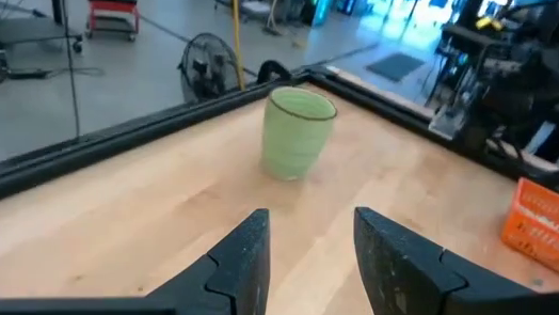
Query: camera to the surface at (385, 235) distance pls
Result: approx. 0.083 metres
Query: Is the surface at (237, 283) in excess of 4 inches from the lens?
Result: no
